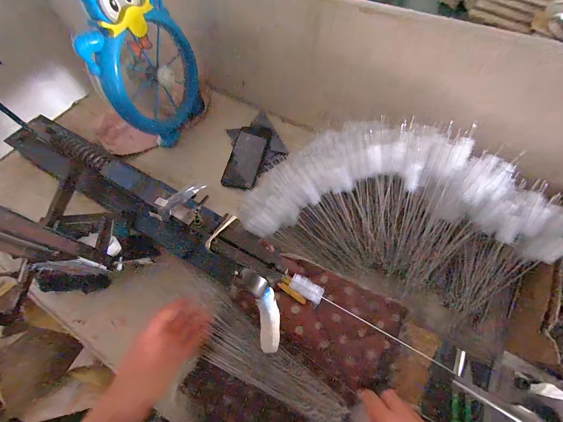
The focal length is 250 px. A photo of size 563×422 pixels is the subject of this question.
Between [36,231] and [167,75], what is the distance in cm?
36.0

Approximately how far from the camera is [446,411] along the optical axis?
32.6cm

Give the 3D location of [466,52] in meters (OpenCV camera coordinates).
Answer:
(0.263, -0.226, 0.350)

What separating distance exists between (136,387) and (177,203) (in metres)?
0.233

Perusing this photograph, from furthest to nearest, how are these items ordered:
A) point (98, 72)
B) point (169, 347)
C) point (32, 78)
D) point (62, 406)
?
1. point (32, 78)
2. point (62, 406)
3. point (98, 72)
4. point (169, 347)

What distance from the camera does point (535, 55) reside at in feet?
1.053

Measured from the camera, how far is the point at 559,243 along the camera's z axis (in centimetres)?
35.8

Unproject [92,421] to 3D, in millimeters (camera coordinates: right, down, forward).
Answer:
(-207, 231, 271)

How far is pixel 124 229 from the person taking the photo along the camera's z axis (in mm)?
413

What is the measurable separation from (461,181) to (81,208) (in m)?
0.710

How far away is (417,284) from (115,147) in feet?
2.411

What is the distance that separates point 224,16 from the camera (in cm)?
53.8

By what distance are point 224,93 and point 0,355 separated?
689 mm

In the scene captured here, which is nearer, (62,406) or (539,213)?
(539,213)

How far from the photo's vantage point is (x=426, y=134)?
336 mm

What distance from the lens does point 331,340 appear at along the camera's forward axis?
0.368 m

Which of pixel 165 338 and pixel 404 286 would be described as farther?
pixel 404 286

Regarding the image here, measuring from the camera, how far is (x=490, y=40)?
330 millimetres

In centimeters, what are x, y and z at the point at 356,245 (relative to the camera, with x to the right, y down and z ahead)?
(13.1, 6.0, 43.2)

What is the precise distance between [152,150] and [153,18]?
0.875ft

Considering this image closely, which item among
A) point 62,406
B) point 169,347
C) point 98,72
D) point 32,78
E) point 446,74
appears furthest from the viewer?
point 32,78

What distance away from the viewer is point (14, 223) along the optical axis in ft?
1.015
